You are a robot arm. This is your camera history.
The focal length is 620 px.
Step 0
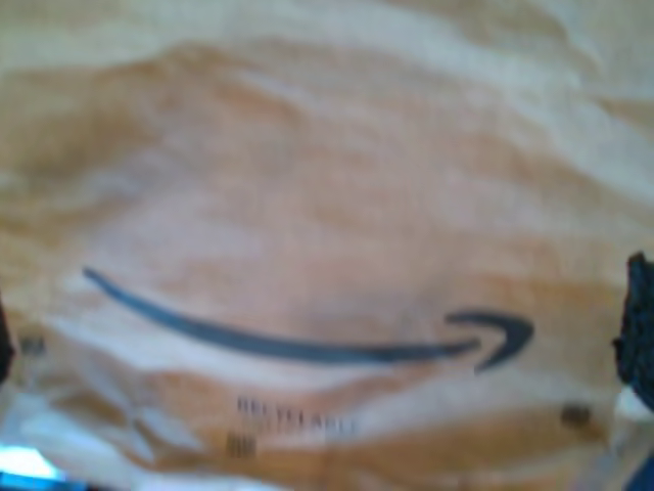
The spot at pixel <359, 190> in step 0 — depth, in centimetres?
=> about 31.5 cm
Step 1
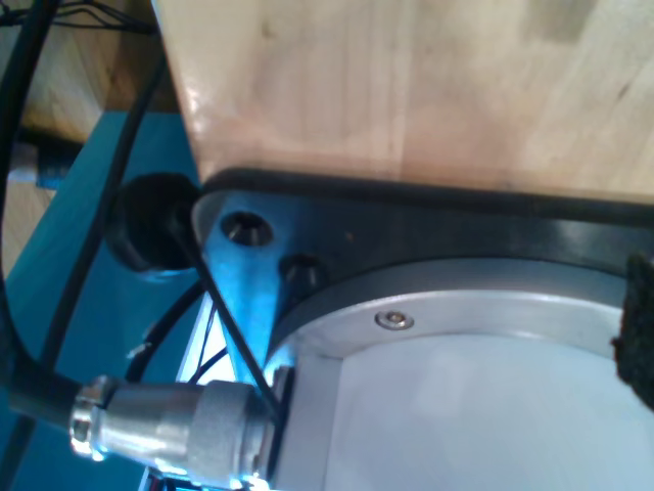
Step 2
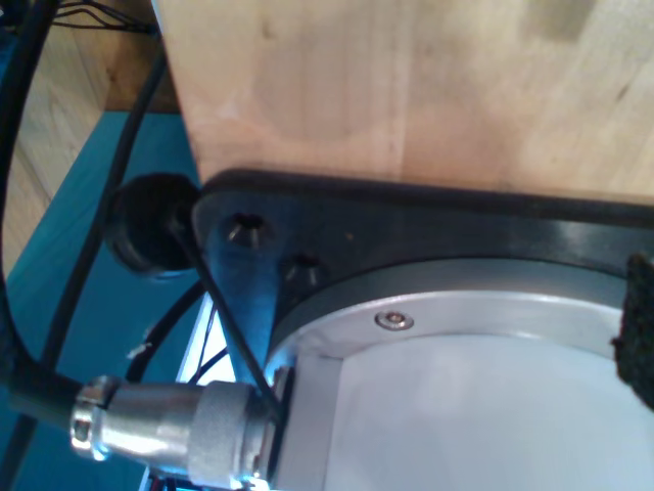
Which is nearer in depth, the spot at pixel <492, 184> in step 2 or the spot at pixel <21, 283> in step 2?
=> the spot at pixel <492, 184> in step 2
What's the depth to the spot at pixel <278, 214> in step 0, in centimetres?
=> about 33.1 cm
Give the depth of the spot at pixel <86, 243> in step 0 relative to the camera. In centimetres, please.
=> about 36.5 cm
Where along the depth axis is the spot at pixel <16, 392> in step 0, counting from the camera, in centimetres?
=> about 47.6 cm
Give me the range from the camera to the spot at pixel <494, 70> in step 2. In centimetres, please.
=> about 9.7 cm
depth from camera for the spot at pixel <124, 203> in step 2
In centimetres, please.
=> about 13.5 cm
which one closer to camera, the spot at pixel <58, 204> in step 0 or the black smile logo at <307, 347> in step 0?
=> the spot at pixel <58, 204> in step 0
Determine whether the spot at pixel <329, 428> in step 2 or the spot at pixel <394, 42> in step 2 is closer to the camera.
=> the spot at pixel <394, 42> in step 2
